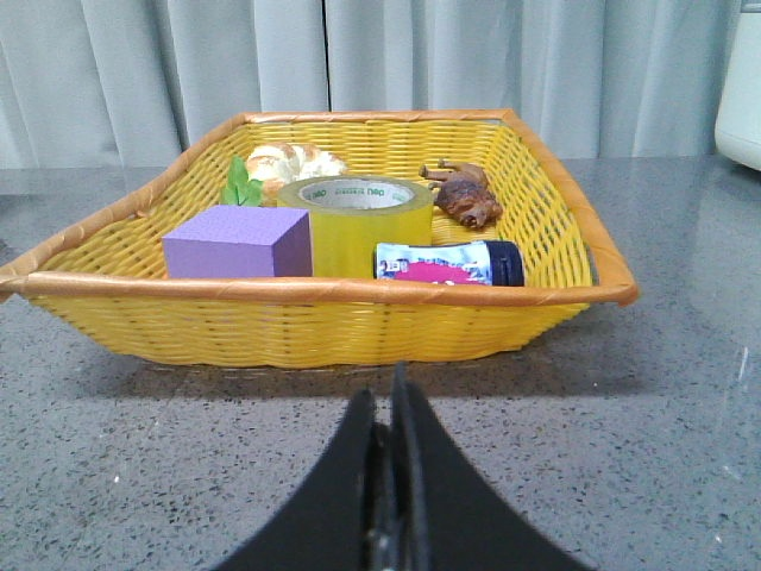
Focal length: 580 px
> Which direction, left or right, do you sweep the purple block at pixel [239, 243] to get it farther from the gripper, as the camera sees it?
left
> If the small bottle at pixel [448, 263] drifted to the left in the image, would it gain clearance from the purple block at pixel [239, 243]?
no
